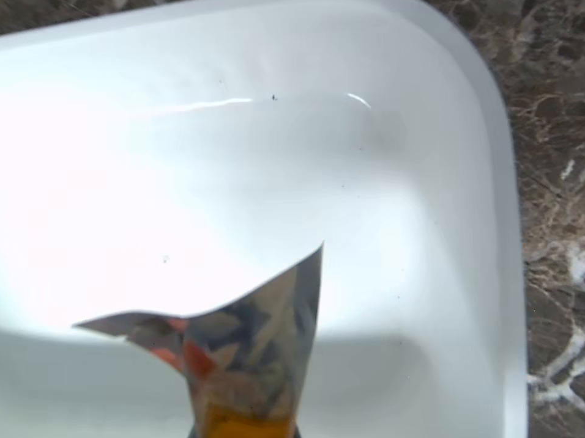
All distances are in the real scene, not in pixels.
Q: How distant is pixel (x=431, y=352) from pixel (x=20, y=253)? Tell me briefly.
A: approx 192 millimeters
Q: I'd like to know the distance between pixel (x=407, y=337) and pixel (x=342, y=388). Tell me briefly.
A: It's about 33 millimeters.
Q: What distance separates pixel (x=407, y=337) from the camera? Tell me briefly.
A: 178 millimeters from the camera.
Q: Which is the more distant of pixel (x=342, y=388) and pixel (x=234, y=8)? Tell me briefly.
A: Pixel (x=342, y=388).
